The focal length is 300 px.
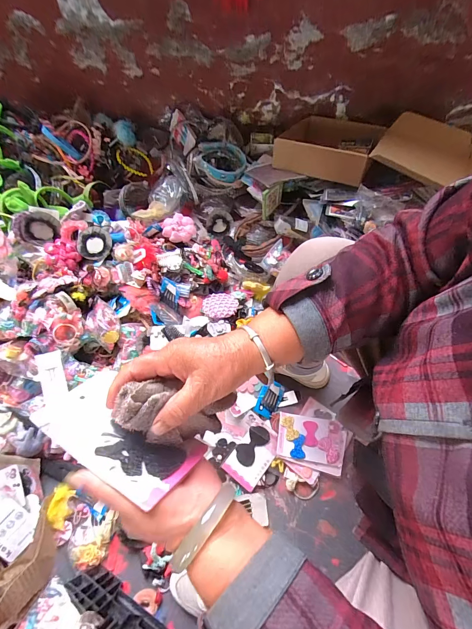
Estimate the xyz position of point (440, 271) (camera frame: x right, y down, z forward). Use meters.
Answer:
(0.181, -0.038, 0.266)

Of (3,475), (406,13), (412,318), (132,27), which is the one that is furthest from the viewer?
(132,27)

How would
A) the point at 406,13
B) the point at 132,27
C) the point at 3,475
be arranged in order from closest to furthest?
the point at 3,475, the point at 406,13, the point at 132,27

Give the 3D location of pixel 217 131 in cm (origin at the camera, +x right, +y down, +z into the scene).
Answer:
(-6.4, -64.1, 105.3)

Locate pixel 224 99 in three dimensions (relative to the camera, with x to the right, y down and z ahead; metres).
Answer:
(-0.041, -0.802, 1.117)

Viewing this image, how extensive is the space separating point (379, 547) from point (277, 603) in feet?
0.60

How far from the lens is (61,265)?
80.4 cm

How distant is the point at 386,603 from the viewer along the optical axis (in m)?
0.29

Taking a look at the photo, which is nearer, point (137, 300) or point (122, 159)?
point (137, 300)

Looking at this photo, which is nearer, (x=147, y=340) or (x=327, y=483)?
(x=327, y=483)

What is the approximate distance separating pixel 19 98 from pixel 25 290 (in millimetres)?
983

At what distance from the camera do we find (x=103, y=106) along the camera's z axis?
1225 millimetres

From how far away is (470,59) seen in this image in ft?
3.06

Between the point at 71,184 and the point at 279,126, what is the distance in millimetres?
809

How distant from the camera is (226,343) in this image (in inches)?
10.60

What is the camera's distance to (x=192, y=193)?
1022mm

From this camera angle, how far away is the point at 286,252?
89.3 cm

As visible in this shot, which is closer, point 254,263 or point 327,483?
point 327,483

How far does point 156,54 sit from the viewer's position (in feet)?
3.41

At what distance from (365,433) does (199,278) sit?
2.160 feet

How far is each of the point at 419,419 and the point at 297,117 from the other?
126.6cm

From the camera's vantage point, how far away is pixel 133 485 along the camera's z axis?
0.24m

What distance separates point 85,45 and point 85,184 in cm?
47.5
